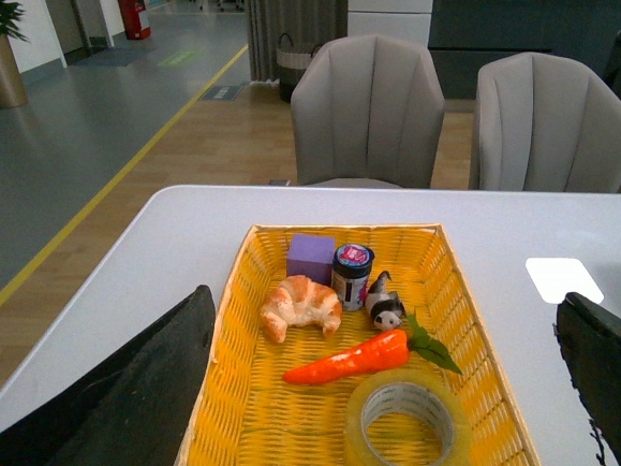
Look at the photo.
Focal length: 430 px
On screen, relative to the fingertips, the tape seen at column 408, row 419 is lower.
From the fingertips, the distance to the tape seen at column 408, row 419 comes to 37.8 cm.
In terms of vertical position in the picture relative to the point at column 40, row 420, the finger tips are further up.
